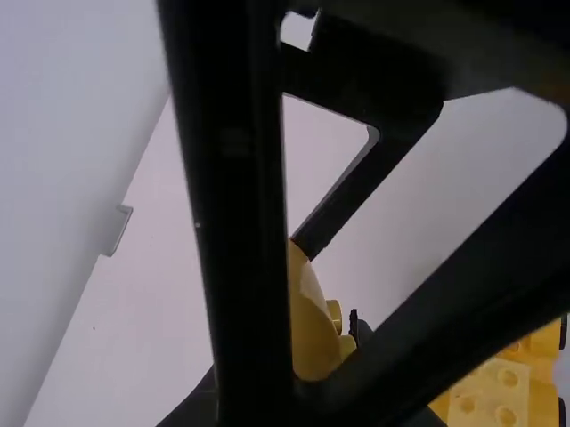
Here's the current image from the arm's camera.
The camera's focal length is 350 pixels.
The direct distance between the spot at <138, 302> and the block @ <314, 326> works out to 34.2 cm.
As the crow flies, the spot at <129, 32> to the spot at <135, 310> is 35.5 cm.
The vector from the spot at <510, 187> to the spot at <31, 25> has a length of 48.1 cm.
